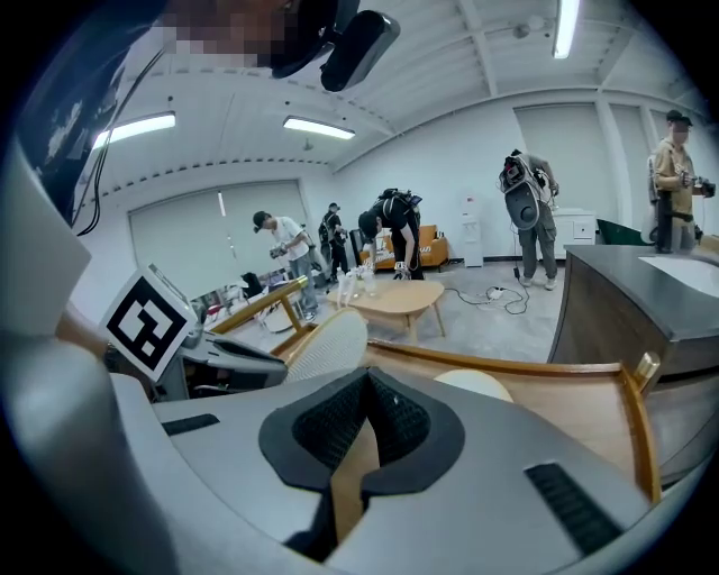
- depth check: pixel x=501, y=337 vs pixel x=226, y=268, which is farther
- pixel x=226, y=268
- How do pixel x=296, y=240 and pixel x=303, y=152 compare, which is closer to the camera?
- pixel x=296, y=240
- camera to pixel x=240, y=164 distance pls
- 2.27 m
